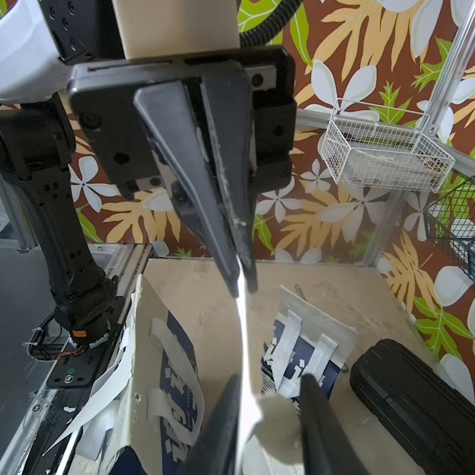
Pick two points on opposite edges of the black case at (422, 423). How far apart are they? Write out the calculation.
Actual span ≈ 14.5 cm
Edges: (401, 445), (457, 391)
Span in pixels = √((457 − 401)² + (445 − 391)²) = 78 px
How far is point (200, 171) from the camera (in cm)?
9.8
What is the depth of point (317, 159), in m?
0.73
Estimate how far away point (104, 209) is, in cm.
72.0
